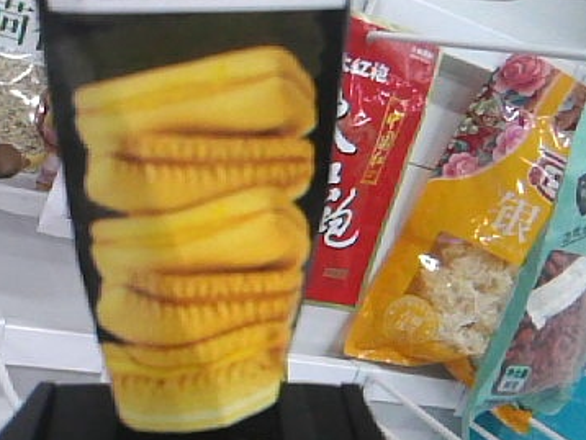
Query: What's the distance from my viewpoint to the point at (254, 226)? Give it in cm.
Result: roughly 8 centimetres
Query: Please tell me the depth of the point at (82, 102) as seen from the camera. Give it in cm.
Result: roughly 8 centimetres
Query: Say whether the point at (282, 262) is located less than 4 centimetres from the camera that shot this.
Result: no
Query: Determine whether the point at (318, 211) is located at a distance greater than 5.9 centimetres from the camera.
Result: yes
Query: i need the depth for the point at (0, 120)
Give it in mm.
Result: roughly 439 millimetres
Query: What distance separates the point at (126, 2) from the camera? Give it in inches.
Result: roughly 3 inches
